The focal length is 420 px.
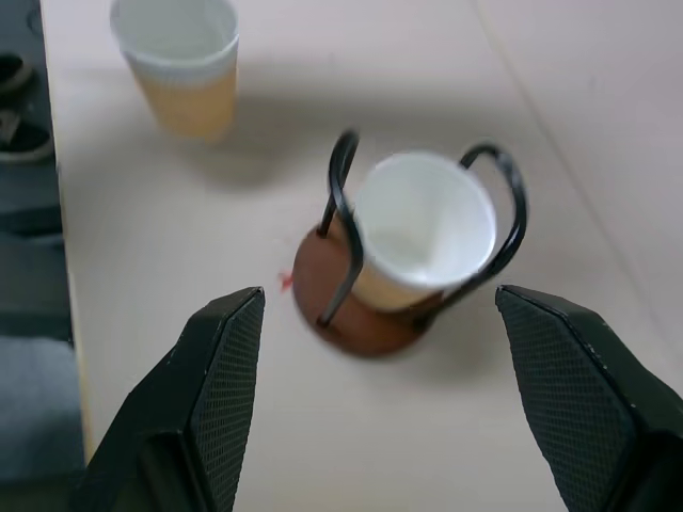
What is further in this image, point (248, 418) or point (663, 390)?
point (248, 418)

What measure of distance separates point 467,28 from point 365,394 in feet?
1.229

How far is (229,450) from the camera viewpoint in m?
0.074

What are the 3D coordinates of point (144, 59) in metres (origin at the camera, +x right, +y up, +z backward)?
(-0.107, 0.111, -0.233)

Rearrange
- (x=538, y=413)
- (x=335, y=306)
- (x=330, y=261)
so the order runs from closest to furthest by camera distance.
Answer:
1. (x=538, y=413)
2. (x=335, y=306)
3. (x=330, y=261)

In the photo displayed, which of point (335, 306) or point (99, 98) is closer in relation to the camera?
point (335, 306)

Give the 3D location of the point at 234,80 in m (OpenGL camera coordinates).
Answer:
(-0.069, 0.120, -0.282)

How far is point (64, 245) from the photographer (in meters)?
0.277

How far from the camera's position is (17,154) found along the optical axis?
1.054 m

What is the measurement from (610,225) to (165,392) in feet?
1.296

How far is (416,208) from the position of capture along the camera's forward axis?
0.249 m

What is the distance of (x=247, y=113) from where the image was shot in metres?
0.334

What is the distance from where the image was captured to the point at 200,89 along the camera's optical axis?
10.17 inches

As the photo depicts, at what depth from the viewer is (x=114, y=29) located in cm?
24.0

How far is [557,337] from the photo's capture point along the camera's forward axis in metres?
0.077

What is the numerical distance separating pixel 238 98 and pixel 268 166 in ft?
0.224

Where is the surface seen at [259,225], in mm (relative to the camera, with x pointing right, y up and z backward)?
(-55, 23, -301)

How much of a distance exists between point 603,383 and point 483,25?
0.462m

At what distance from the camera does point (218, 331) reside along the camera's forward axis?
0.074 m

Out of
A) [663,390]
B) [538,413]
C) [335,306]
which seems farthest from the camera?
[335,306]

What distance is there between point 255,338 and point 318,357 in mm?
181

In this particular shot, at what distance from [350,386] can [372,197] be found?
0.397ft
